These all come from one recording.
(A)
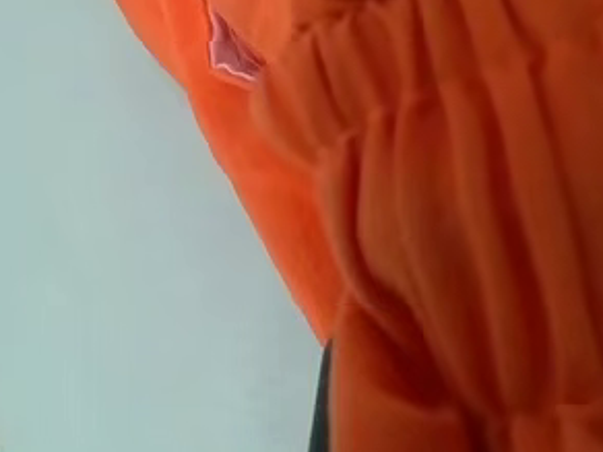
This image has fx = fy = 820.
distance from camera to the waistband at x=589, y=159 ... 0.07 meters.
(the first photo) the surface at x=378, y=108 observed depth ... 0.08 meters.
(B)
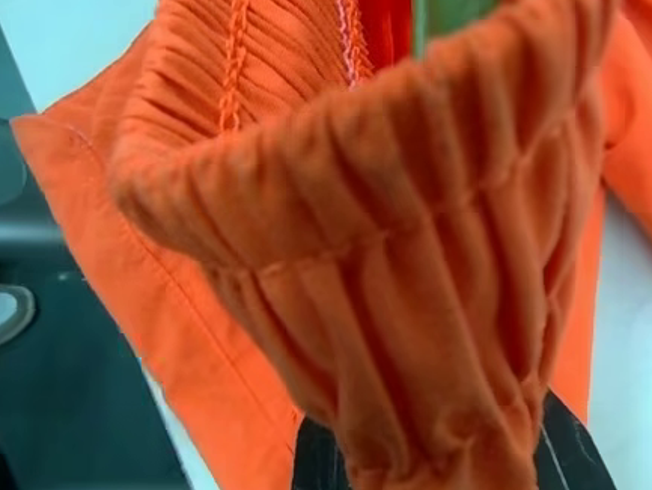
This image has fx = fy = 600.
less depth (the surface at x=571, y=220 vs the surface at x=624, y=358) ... The surface at x=571, y=220.
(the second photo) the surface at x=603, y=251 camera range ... 0.20 meters.
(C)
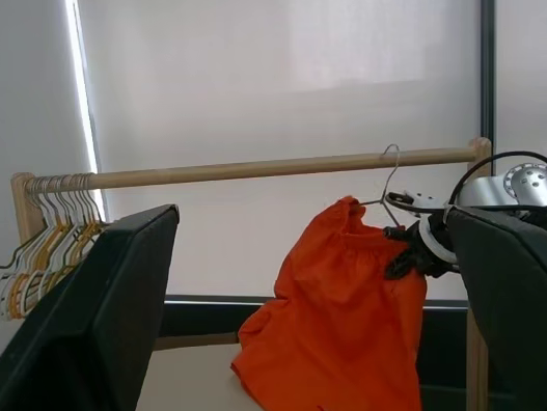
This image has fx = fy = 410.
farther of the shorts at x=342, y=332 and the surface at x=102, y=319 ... The shorts at x=342, y=332.
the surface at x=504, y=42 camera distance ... 0.99 meters.
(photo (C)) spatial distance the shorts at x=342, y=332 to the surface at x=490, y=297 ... 0.50 meters.
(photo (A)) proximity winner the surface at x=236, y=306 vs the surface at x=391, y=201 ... The surface at x=391, y=201.
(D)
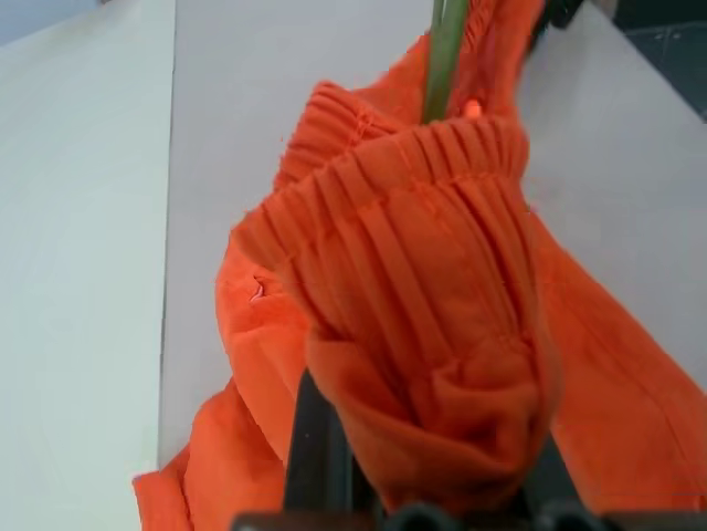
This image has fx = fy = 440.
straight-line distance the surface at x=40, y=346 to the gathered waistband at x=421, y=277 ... 0.38 meters.
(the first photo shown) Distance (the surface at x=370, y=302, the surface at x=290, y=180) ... 0.08 meters.
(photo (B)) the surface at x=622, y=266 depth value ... 0.20 meters.
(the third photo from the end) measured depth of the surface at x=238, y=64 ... 0.09 meters.
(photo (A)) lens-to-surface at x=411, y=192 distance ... 0.07 meters.
